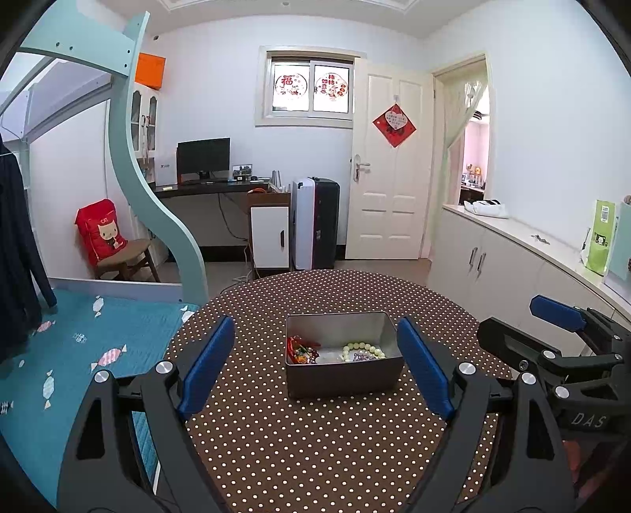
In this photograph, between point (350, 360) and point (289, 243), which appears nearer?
point (350, 360)

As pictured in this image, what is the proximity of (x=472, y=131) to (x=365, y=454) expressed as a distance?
506.2cm

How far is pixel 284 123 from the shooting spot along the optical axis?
199.5cm

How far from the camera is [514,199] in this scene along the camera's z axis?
114.0 centimetres

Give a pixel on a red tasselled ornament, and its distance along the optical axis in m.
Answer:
(301, 351), 0.345 m

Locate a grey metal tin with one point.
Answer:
(342, 375)

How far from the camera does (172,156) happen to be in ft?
6.097

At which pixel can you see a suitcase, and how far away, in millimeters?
(315, 223), 1881 millimeters

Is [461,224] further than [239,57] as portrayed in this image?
No

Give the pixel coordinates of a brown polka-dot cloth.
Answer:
(315, 442)

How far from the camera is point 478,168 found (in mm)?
3831

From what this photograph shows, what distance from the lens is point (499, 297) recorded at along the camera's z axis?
0.860 m

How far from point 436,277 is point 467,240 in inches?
14.52

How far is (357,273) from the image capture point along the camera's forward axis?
59.9 centimetres

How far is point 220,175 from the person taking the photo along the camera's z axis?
2.016m

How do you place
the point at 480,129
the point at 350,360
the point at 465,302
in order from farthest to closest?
the point at 480,129
the point at 465,302
the point at 350,360

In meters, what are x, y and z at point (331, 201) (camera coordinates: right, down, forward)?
(0.123, -0.409, 1.829)

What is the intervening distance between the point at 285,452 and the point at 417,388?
19.2 centimetres

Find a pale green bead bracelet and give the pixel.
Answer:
[362, 350]

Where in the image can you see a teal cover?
(79,355)

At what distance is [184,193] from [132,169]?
1101mm

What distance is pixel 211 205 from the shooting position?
2174 millimetres

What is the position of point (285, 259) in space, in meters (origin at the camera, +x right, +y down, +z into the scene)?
(-0.226, 0.032, 1.809)
